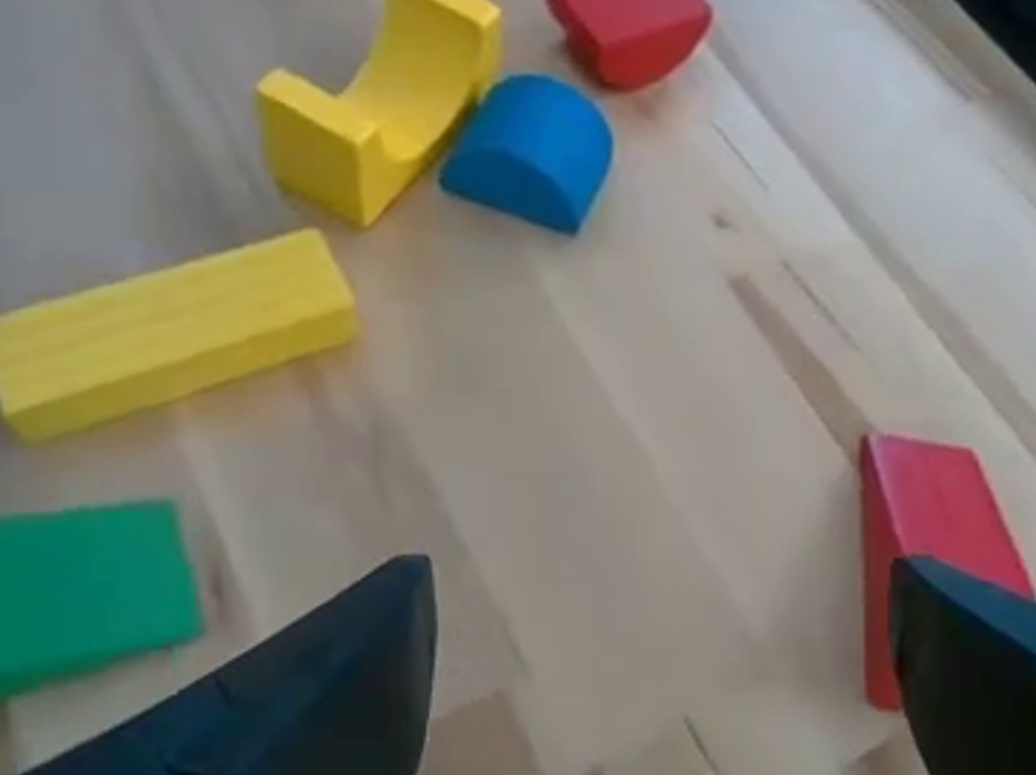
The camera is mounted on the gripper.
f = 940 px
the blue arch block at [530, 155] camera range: 224 millimeters
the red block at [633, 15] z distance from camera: 253 millimeters
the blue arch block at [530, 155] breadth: 36 millimeters
